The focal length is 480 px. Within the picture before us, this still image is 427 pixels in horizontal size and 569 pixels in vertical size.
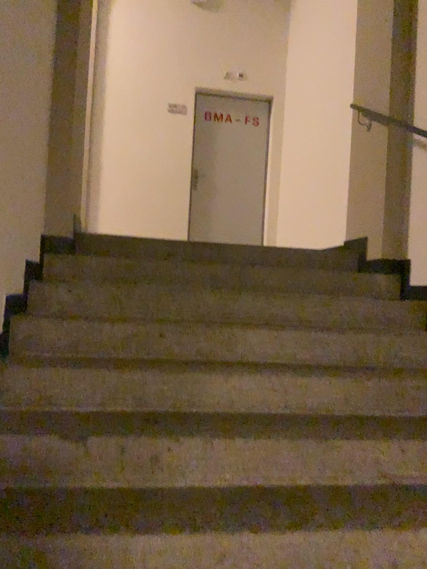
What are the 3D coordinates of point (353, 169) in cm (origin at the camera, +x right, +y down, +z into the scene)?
(100, -77, 337)

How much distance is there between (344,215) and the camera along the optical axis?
3680 millimetres

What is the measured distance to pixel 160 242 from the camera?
2959 millimetres

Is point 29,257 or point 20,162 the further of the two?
point 29,257

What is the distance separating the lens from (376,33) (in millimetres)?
3230

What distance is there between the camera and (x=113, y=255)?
2.84 metres

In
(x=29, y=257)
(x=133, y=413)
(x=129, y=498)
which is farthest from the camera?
(x=29, y=257)

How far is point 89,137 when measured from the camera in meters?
3.12

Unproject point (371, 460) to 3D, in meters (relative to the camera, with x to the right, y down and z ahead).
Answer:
(0.55, 0.63, 1.64)

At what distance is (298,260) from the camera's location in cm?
315

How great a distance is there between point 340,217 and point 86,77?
2338 mm

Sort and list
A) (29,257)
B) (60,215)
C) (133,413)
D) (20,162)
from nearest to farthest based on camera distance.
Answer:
(133,413), (20,162), (29,257), (60,215)

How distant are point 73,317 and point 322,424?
1210 mm

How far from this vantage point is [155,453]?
1542 mm

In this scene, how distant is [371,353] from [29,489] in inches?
64.1

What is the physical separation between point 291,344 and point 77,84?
192 cm

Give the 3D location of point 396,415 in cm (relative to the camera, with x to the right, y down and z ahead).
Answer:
(72, 54, 188)

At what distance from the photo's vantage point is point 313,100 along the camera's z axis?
4512 mm

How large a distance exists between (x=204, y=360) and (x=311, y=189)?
112 inches

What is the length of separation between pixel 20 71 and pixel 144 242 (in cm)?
124

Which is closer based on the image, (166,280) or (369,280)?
(166,280)

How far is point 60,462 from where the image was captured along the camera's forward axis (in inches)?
58.7
